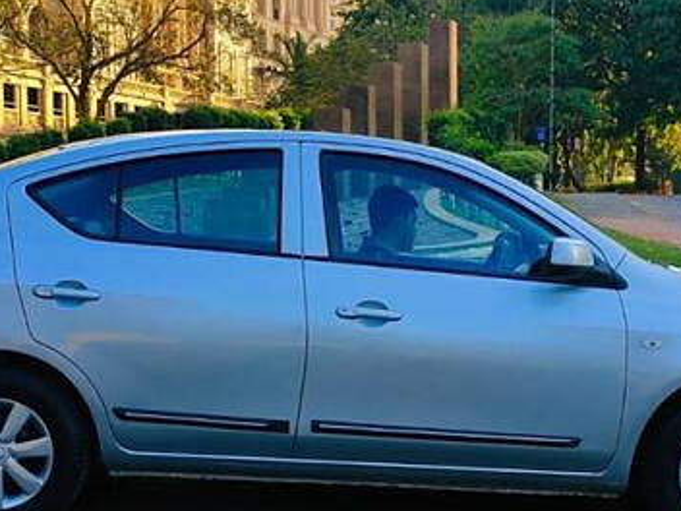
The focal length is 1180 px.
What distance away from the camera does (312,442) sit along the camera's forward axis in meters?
4.86

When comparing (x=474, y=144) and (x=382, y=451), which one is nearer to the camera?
(x=382, y=451)

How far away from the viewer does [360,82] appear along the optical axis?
43758mm

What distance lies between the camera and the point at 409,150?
515 centimetres

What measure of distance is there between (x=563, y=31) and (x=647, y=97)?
174 inches

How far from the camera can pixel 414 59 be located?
1441 inches

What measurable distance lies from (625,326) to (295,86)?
41.1 m

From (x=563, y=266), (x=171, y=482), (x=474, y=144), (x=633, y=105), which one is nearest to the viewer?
(x=563, y=266)

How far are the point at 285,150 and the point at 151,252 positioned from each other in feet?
2.36

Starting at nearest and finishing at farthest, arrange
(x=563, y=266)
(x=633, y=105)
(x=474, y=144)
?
(x=563, y=266) → (x=474, y=144) → (x=633, y=105)

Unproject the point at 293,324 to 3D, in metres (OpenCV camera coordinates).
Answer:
(-0.19, 0.28, 4.78)

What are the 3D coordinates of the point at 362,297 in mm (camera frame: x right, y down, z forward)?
(90, 169, 4804)

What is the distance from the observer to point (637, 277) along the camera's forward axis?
16.3ft

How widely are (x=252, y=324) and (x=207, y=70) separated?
38543 millimetres

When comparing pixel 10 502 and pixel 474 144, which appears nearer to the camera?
pixel 10 502

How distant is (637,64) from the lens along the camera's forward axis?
48.2 meters

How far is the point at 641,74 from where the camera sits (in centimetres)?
4847

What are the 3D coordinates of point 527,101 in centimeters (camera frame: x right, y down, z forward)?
(679, -560, 4302)

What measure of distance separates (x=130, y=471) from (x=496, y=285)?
1729 mm

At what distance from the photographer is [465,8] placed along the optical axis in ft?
192

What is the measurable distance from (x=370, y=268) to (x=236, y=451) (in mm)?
945

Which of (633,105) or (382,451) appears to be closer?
(382,451)

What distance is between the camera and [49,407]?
15.9 feet
